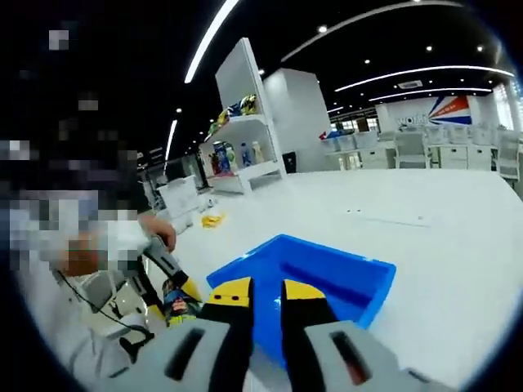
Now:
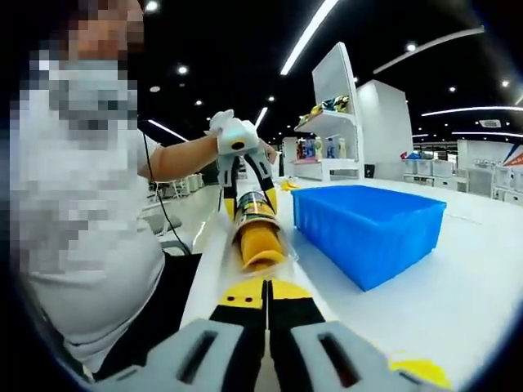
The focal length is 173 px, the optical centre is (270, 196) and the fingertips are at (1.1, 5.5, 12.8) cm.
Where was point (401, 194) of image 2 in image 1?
[341, 258]
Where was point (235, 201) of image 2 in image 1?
[159, 301]
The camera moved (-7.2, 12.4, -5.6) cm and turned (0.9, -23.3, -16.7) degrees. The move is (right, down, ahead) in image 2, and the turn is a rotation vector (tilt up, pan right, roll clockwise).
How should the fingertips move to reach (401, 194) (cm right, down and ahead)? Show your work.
Match in image 1: (341, 258)
Lens distortion: too large to triangulate
Estimated depth: about 23.0 cm
Right of the camera: about 22.1 cm
Down from the camera: about -0.3 cm
Offset = (right, down, depth) - fingertips = (22.1, -0.3, 23.0) - (1.1, 5.5, 12.8) = (21.0, -5.8, 10.2) cm
Between the fingers? no
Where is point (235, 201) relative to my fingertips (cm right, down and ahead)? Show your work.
Match in image 1: (159, 301)
Lens distortion: too large to triangulate
Estimated depth: about 32.3 cm
Right of the camera = (x - centre x) * depth / focal length = (235 - 270) * 32.3 / 173 = -6.5 cm
Down from the camera = (y - centre y) * depth / focal length = (201 - 196) * 32.3 / 173 = 0.9 cm
Offset = (right, down, depth) - fingertips = (-6.5, 0.9, 32.3) - (1.1, 5.5, 12.8) = (-7.6, -4.6, 19.5) cm
Between the fingers? no
